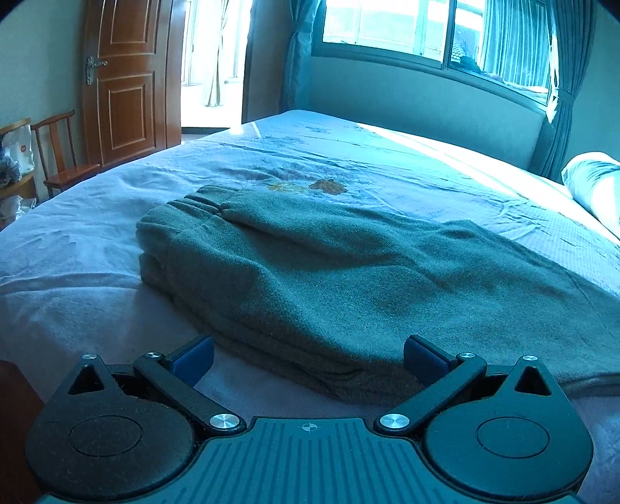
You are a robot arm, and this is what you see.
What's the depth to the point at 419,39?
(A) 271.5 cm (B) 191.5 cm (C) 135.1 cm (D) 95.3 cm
C
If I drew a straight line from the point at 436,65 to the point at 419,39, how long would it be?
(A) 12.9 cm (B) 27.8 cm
B
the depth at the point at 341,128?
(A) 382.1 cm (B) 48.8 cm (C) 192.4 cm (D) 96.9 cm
D
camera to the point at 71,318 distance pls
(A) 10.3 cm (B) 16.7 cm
B
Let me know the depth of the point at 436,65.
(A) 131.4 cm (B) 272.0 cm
A
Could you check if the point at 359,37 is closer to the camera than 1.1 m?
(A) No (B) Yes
A
